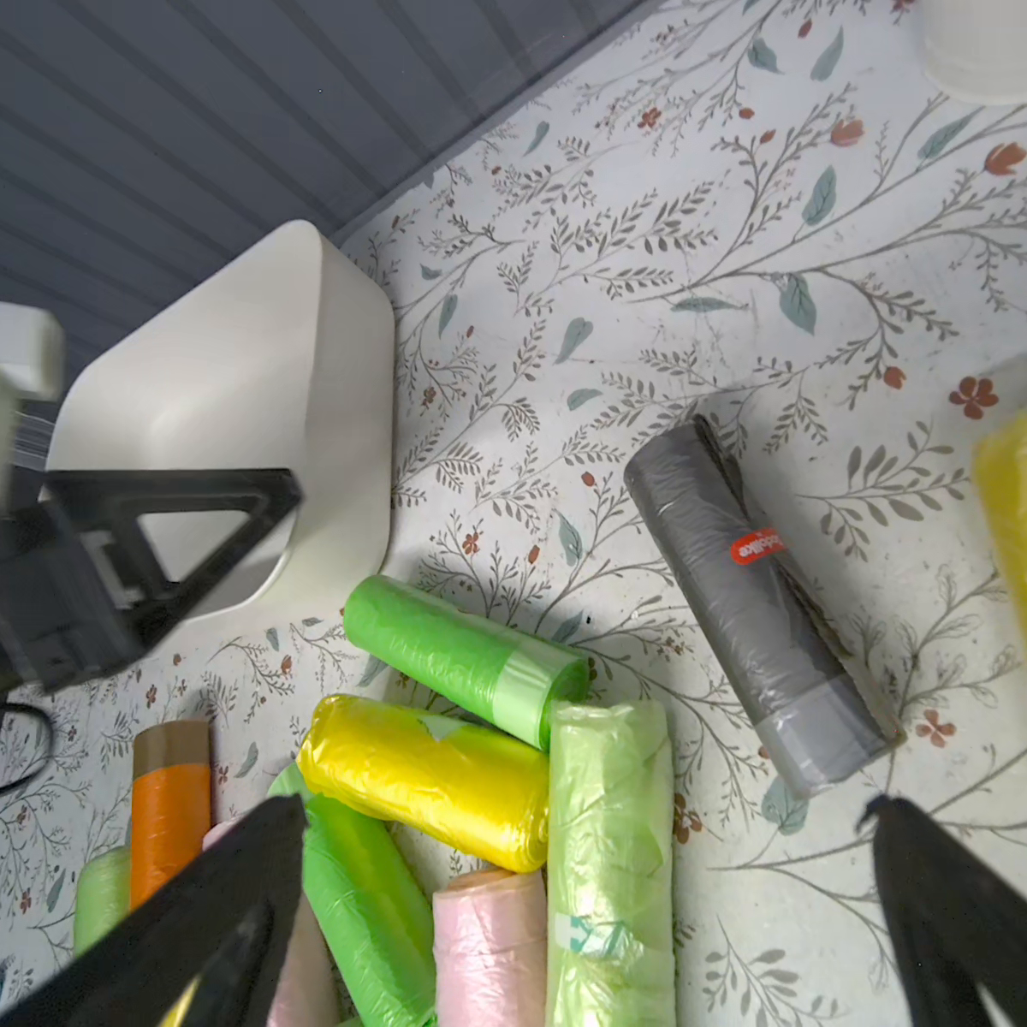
**Question:** Does the dark grey roll at pixel (757, 614) measure wider than 1 in across? Return a boolean.
**Answer:** true

